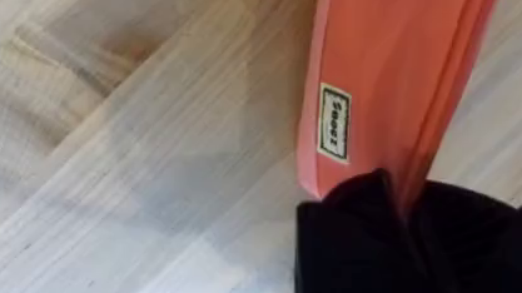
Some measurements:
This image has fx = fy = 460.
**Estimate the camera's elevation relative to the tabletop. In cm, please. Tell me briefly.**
It's 23cm up.

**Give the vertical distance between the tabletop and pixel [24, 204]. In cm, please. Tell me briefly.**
Its height is 0cm.

